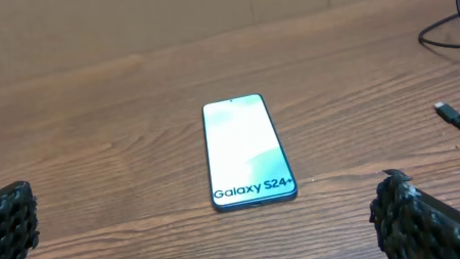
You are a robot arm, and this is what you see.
Looking at the image, does the phone at x=250, y=174 sit to the right of the end effector? Yes.
Along the gripper's forward direction, how far do the fingertips have left to the phone at x=250, y=174? (in centimeters) 16.9
